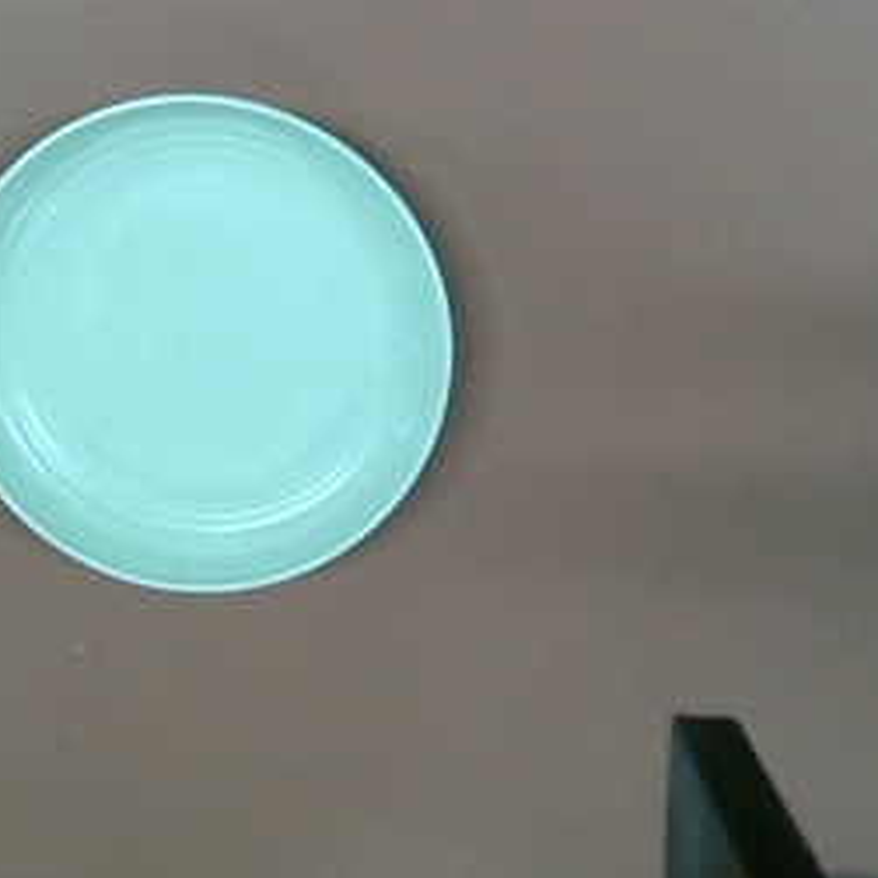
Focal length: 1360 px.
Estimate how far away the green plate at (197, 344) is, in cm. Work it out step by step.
True span ≈ 19.9 cm
Opposite edges: (197, 96), (197, 592)
Span in the image = 592 - 96 = 496 px
Distance = focal length * true span / span in the image = 1360 * 19.9 / 496 = 54.6 cm
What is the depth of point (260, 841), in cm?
59.1
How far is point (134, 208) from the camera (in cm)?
53.5
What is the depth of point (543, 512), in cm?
55.9
